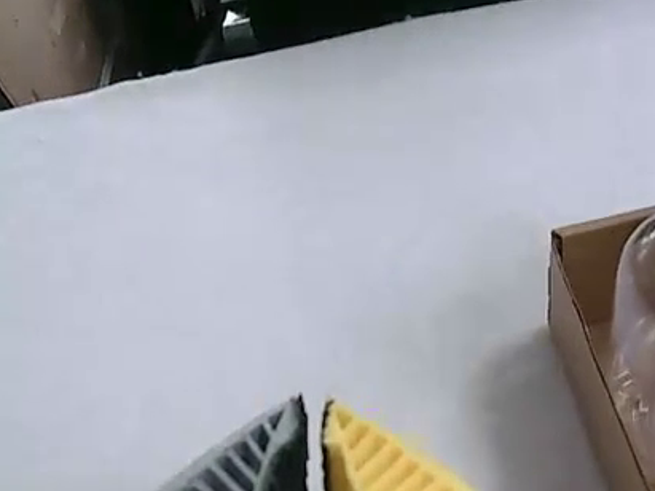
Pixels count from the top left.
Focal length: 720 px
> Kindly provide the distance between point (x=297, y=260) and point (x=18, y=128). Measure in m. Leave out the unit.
0.203
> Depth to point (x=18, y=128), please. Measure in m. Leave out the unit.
0.414
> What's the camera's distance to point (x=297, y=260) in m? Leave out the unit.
0.310
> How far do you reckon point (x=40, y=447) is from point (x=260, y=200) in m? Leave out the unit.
0.142
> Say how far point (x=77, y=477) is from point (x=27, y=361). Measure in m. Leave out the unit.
0.064
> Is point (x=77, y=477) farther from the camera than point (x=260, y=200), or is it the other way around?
point (x=260, y=200)
